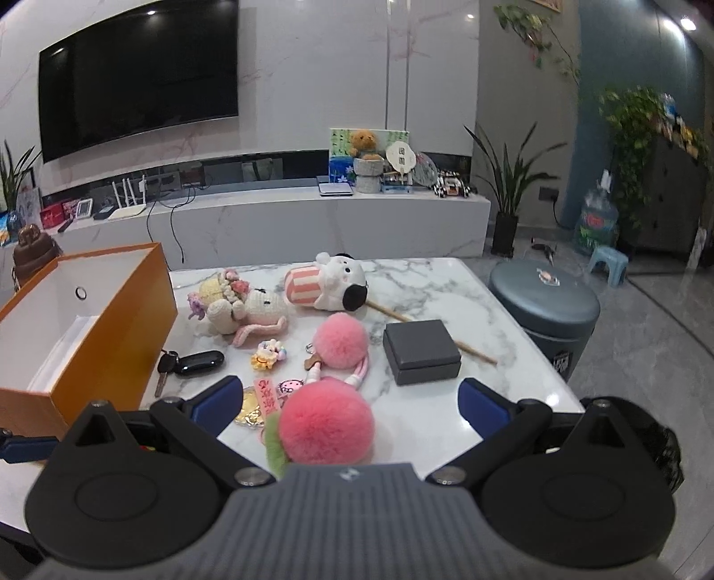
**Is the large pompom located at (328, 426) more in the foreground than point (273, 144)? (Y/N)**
Y

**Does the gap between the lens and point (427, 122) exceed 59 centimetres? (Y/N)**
Y

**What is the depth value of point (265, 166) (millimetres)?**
About 1558 millimetres

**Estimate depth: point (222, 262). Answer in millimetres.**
About 1528 millimetres

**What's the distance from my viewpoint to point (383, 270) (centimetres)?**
About 57.9 centimetres

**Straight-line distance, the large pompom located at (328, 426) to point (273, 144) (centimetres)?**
About 158.0 centimetres

